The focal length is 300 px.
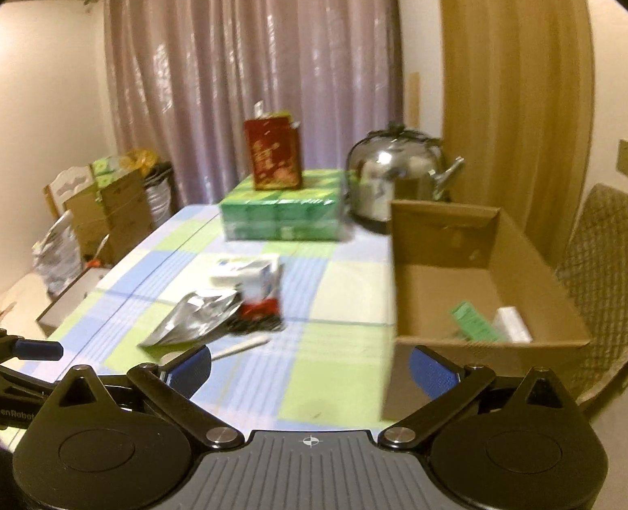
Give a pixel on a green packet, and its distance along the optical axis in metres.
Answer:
(471,320), 0.338 metres

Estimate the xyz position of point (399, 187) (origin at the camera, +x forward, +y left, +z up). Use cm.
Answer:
(63.0, -18.5, 14.6)

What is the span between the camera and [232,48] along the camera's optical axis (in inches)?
50.28

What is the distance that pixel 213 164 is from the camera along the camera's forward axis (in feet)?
5.31

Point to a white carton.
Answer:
[512, 324]

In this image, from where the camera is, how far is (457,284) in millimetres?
493

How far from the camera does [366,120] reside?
56.29 inches

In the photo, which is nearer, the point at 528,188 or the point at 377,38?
the point at 528,188

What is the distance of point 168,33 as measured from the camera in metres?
1.27

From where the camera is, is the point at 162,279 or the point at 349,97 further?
the point at 349,97

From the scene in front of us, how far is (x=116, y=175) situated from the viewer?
1.28 m

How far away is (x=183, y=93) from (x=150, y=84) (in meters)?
0.27

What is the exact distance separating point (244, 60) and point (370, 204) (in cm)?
122.0

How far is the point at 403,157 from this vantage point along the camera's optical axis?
24.16 inches

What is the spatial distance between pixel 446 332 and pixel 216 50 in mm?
1641

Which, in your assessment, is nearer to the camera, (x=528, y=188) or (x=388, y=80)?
(x=528, y=188)

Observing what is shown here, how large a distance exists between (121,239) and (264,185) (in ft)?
3.13

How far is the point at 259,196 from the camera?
656 millimetres

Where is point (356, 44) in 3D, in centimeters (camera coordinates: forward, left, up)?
(124.1, -21.5, 105.4)
